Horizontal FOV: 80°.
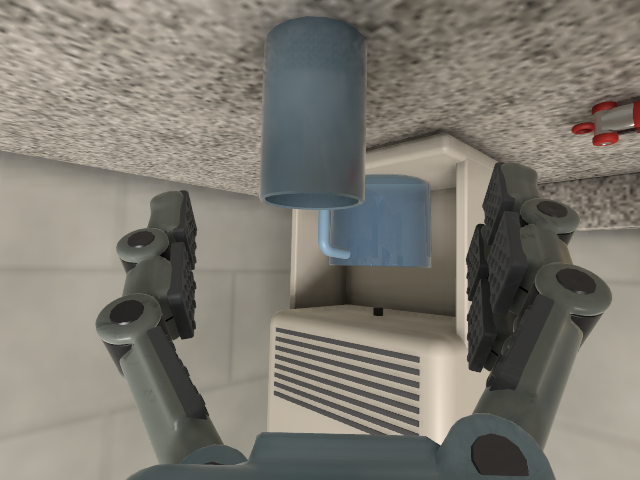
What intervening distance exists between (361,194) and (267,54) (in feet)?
0.304

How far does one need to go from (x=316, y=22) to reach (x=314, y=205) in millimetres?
102

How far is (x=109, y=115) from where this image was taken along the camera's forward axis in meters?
0.337

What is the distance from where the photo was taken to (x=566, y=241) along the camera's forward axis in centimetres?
10.6

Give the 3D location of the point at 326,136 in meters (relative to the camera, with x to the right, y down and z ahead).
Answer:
(0.003, -0.052, 0.193)

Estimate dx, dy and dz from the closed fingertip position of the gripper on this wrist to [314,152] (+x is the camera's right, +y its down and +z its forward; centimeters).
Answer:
(-0.8, -3.4, 4.6)

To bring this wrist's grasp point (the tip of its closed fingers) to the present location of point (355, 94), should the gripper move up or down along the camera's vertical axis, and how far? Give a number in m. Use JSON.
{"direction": "up", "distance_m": 0.068}

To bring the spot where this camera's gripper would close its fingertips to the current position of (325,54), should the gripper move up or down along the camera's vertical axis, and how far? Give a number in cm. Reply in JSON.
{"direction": "up", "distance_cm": 8.5}

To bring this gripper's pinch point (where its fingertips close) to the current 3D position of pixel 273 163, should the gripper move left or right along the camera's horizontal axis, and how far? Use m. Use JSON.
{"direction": "left", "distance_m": 0.030}

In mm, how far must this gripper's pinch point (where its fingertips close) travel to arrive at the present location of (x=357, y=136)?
76

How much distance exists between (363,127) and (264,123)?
0.054 metres

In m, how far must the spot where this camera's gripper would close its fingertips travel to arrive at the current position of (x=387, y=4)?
0.115

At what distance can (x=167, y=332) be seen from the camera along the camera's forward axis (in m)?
0.101

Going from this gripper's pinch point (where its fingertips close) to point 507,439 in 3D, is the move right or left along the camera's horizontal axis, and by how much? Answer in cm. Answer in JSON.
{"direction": "right", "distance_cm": 2.2}

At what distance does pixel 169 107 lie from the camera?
12.45 inches

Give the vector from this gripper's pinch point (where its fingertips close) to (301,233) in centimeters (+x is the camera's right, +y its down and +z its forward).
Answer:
(-3.1, 0.0, 38.7)

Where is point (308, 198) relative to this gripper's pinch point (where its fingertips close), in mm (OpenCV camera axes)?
(-13, -17, 101)

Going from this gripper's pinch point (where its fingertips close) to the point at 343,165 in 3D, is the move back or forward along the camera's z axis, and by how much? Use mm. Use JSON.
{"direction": "forward", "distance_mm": 51}

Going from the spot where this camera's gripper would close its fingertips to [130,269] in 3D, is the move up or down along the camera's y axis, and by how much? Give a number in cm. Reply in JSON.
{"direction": "down", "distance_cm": 1.8}

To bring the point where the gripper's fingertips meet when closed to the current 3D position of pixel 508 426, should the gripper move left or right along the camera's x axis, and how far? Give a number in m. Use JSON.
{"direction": "right", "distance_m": 0.023}
